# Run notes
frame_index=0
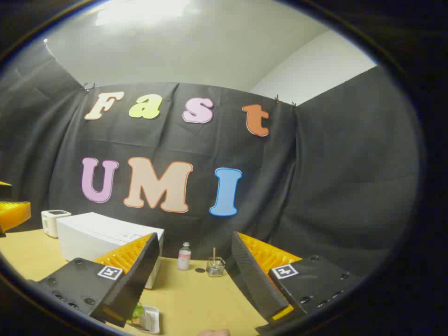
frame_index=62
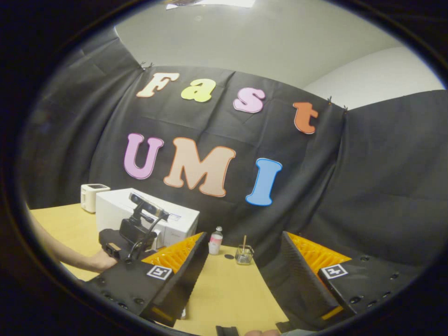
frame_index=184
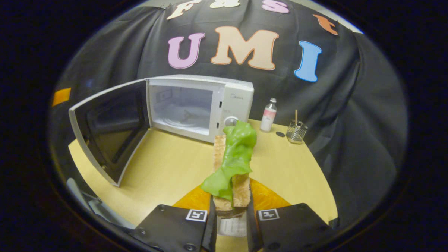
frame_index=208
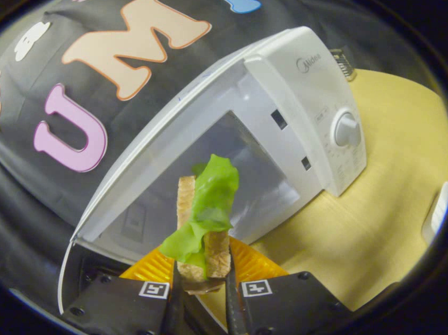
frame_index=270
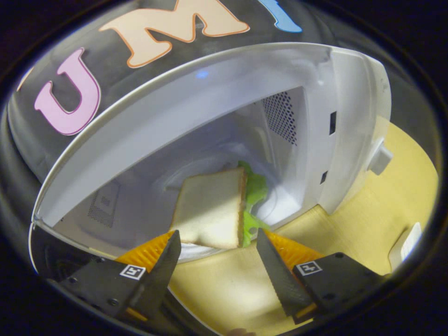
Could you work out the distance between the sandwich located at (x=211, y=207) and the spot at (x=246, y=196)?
5.4 cm

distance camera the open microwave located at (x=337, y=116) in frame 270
8.7 cm

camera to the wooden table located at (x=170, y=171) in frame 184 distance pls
29.6 cm

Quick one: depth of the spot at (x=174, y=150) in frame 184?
37.7 cm

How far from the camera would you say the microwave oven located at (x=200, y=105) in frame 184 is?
56.6 cm

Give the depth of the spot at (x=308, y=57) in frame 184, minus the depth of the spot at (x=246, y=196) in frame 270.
22.0 cm

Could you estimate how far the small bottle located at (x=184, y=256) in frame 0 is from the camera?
57.1 cm

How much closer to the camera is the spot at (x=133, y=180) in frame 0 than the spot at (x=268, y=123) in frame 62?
15.1 cm

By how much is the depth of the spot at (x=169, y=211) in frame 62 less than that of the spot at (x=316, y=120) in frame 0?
18.6 cm

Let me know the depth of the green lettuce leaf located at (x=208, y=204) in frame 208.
10.4 cm

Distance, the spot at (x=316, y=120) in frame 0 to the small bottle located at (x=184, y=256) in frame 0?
115.9 cm

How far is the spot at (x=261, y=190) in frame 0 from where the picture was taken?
84.3 cm

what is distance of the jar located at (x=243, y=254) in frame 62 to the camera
62.5 cm

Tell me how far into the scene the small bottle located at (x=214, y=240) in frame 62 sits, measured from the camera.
66.0 cm

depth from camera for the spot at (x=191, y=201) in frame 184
8.1 cm

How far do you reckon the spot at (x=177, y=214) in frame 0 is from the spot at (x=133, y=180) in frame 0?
31.9 cm

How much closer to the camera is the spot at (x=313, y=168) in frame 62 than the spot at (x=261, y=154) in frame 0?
14.1 cm

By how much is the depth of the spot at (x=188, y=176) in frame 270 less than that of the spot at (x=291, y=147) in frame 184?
21.4 cm

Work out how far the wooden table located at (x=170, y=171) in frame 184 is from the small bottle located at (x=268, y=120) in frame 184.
48.4 cm

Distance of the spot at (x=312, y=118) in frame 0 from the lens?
82.8 cm

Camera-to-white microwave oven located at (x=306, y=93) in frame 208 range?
11.6 cm

